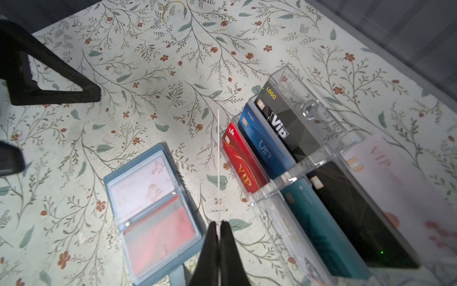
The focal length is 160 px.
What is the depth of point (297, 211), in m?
0.175
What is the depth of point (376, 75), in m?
0.274
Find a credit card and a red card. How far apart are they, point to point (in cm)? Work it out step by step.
Credit card: pixel (291, 130), depth ≈ 17.0 cm
Red card: pixel (245, 163), depth ≈ 21.0 cm
Difference across the image ≈ 5.7 cm
Depth difference = 21.0 − 17.0 = 4.0 cm
Straight-line distance = √(difference across the image² + depth difference²) = √(5.7² + 4.0²) = 7.0 cm
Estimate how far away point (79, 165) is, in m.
0.269
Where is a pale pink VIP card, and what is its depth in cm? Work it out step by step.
Position in the image: (145, 184)
Edge pixels: (113, 204), (169, 168)
Size in the image = √((169 − 113)² + (204 − 168)²) = 67 px
True size ≈ 9.3 cm
Depth = focal length × true size ÷ size in the image = 160 × 9.3 ÷ 67 = 22.2 cm
